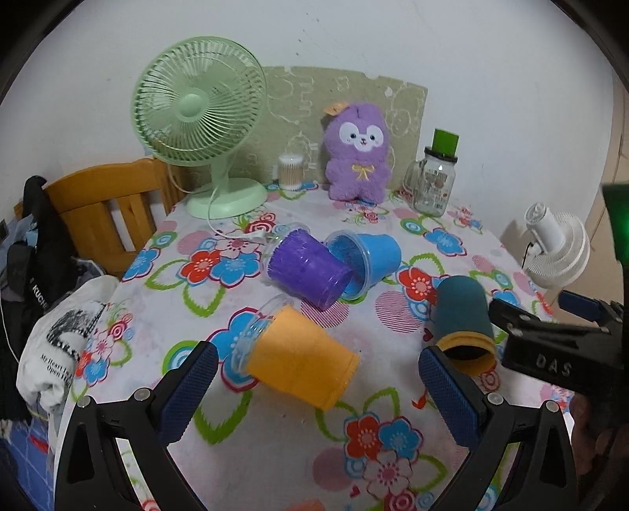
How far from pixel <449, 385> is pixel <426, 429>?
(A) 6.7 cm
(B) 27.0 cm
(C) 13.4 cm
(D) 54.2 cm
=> C
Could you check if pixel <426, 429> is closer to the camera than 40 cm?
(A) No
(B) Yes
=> B
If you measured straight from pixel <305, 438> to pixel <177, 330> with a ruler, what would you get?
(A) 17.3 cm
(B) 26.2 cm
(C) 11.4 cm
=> A
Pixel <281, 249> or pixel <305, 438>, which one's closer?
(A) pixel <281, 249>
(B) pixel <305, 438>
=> B
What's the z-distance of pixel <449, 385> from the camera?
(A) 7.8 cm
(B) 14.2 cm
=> A
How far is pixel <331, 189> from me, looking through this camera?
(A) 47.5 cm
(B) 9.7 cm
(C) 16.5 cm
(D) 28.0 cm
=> A
